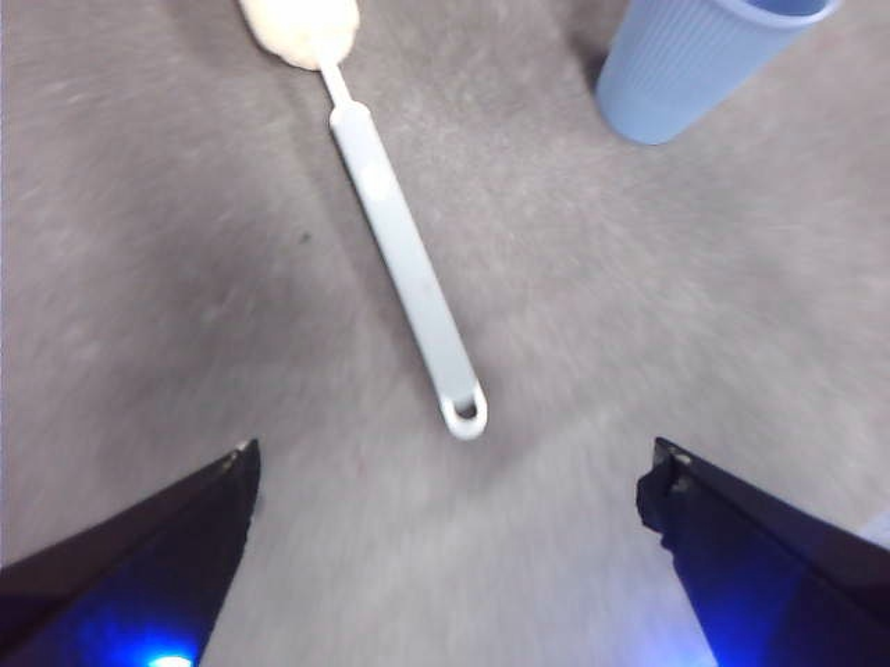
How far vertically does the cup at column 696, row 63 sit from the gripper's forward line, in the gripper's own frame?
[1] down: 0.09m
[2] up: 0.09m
2
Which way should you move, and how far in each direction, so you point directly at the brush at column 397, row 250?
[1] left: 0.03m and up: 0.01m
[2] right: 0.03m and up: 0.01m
1
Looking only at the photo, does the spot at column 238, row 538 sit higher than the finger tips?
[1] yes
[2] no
2
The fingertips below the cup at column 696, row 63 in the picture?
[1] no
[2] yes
2
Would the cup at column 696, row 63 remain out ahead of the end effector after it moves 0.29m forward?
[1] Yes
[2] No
2
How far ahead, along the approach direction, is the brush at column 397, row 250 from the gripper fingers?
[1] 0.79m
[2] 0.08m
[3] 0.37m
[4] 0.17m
4
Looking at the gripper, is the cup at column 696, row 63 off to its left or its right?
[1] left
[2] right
2
